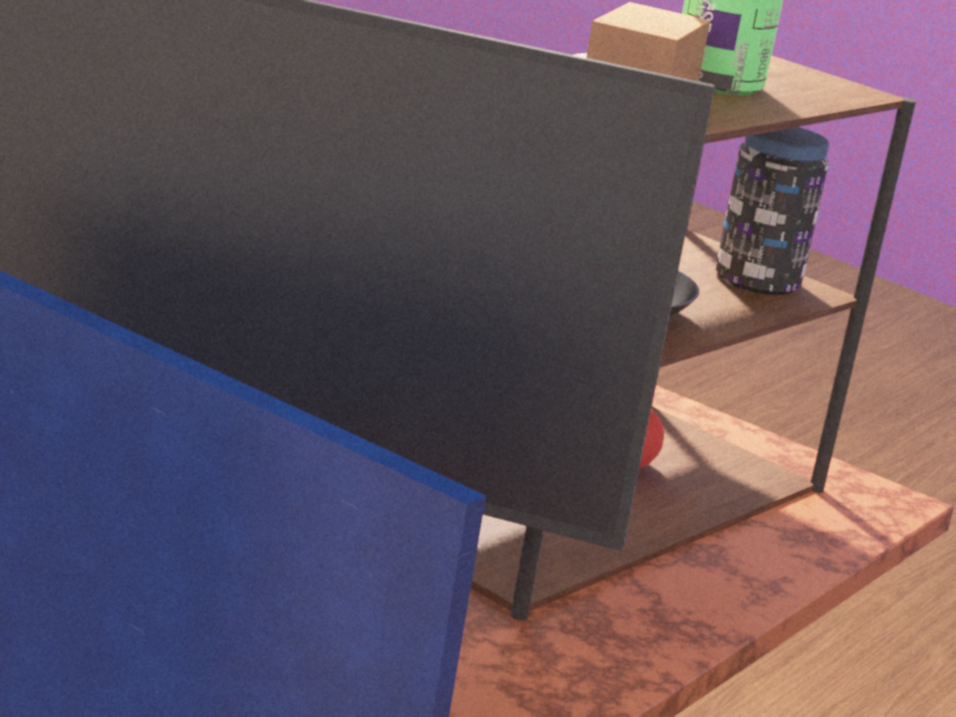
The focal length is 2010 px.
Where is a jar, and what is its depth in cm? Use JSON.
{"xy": [773, 210], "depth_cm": 190.0}
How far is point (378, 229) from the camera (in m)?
1.544
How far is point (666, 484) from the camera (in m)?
1.985
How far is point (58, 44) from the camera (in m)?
1.565
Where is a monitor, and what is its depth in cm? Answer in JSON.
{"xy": [366, 225], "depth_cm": 154.5}
